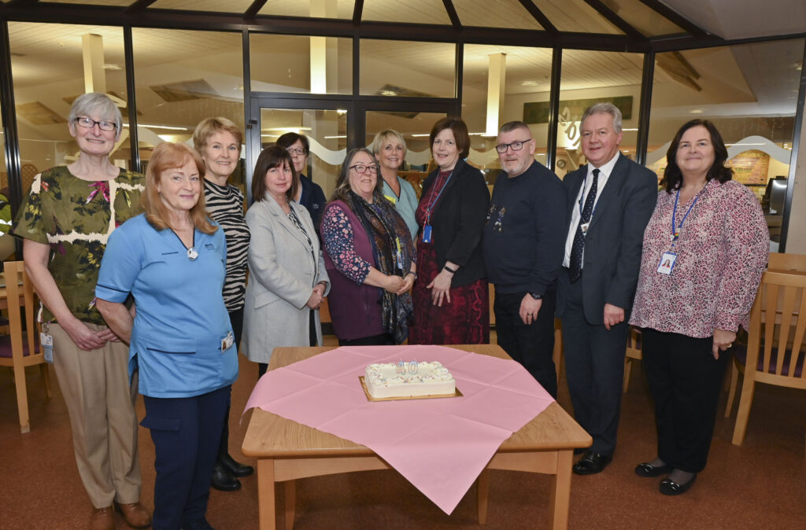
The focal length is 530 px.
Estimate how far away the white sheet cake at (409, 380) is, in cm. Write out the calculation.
Edge pixels: (362, 382), (453, 377)
Real size ≈ 27.9 cm
Size in pixels = √((453 − 362)² + (382 − 377)²) = 91 px
Distance from the camera = focal length × real size / size in pixels = 530 × 27.9 / 91 = 162.5 cm
